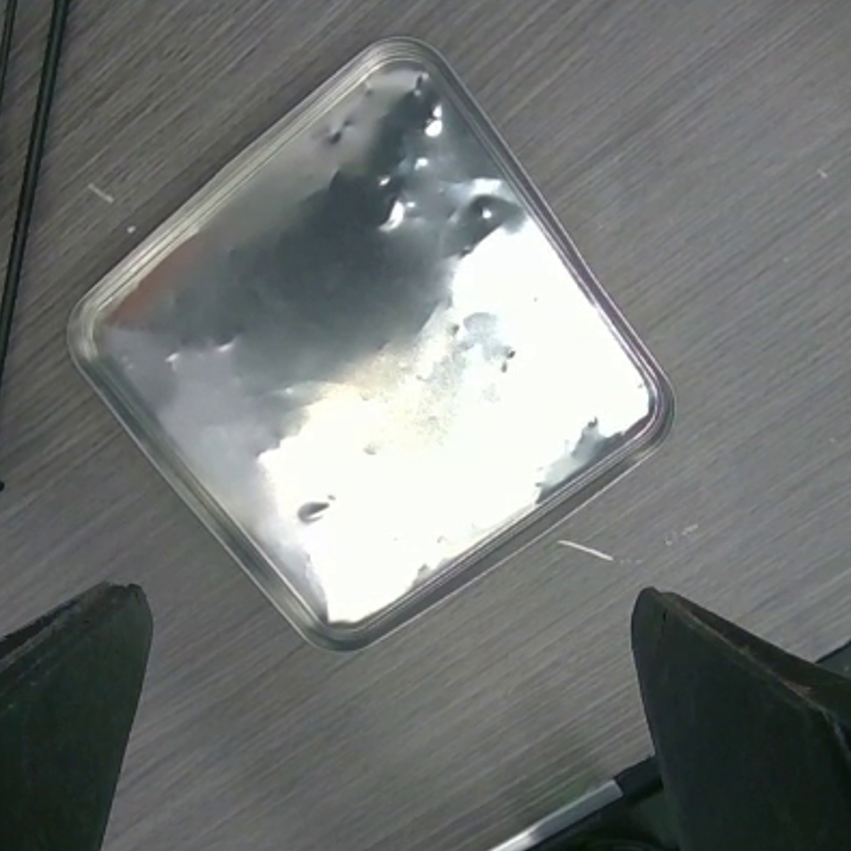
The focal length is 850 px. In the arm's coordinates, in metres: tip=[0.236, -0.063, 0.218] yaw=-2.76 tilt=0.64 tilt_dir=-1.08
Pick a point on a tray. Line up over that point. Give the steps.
Tray: pixel (365, 352)
Going straight down, the gripper lands at: (434, 422)
Offset right in the picture ≈ -0.028 m
Offset up in the picture ≈ 0.027 m
Picture right, in the arm's axes = (cos(yaw), sin(yaw)) = (cos(-2.76), sin(-2.76)) = (-0.928, -0.372)
Picture up, in the arm's axes = (-sin(yaw), cos(yaw)) = (0.372, -0.928)
Move = offset right × picture right + offset up × picture up = -0.028 × (-0.928, -0.372) + 0.027 × (0.372, -0.928) = (0.036, -0.015) m
Goal = tip + move = (0.236, -0.063) + (0.036, -0.015) = (0.272, -0.078) m
Length of the move = √(0.036² + (-0.015)²) = 0.039 m
Already lined up (within 0.02 m)? 0.039 ≥ 0.02, so no
